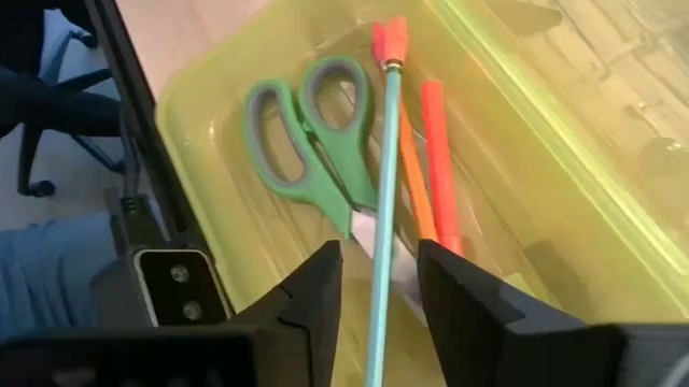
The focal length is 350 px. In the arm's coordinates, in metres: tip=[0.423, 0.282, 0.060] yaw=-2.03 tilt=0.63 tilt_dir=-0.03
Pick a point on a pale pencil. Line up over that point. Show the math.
Pale pencil: pixel (379, 268)
Where the gripper would land: (410, 258)
Error right in the image ≈ -0.010 m
Error up in the image ≈ -0.004 m
Image right, in the arm's axes = (cos(yaw), sin(yaw)) = (cos(-2.03), sin(-2.03)) = (-0.443, -0.896)
Image up, in the arm's axes = (-sin(yaw), cos(yaw)) = (0.896, -0.443)
Move = error right · image right + error up · image up = -0.010 · (-0.443, -0.896) + (-0.004) · (0.896, -0.443) = (0.001, 0.011) m
New position = tip + move = (0.423, 0.282) + (0.001, 0.011) = (0.424, 0.293) m
Length of the move = √(0.001² + 0.011²) = 0.011 m
Lined up already (within 0.02 m)? 0.011 < 0.02, so yes
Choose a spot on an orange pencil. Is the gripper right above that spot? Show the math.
Orange pencil: pixel (415, 199)
Where the gripper would land: (410, 258)
Error right in the image ≈ 0.003 m
Error up in the image ≈ 0.027 m
Image right, in the arm's axes = (cos(yaw), sin(yaw)) = (cos(-2.03), sin(-2.03)) = (-0.443, -0.896)
Image up, in the arm's axes = (-sin(yaw), cos(yaw)) = (0.896, -0.443)
Move = error right · image right + error up · image up = 0.003 · (-0.443, -0.896) + 0.027 · (0.896, -0.443) = (0.023, -0.015) m
New position = tip + move = (0.423, 0.282) + (0.023, -0.015) = (0.446, 0.267) m
Length of the move = √(0.023² + (-0.015)²) = 0.027 m
Lined up (within 0.02 m)? 0.027 ≥ 0.02, so no
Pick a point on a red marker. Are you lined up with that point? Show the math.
Red marker: pixel (440, 161)
Where the gripper would land: (410, 258)
Error right in the image ≈ 0.016 m
Error up in the image ≈ 0.045 m
Image right, in the arm's axes = (cos(yaw), sin(yaw)) = (cos(-2.03), sin(-2.03)) = (-0.443, -0.896)
Image up, in the arm's axes = (-sin(yaw), cos(yaw)) = (0.896, -0.443)
Move = error right · image right + error up · image up = 0.016 · (-0.443, -0.896) + 0.045 · (0.896, -0.443) = (0.033, -0.034) m
New position = tip + move = (0.423, 0.282) + (0.033, -0.034) = (0.456, 0.248) m
Length of the move = √(0.033² + (-0.034)²) = 0.047 m
Lined up (within 0.02 m)? 0.047 ≥ 0.02, so no
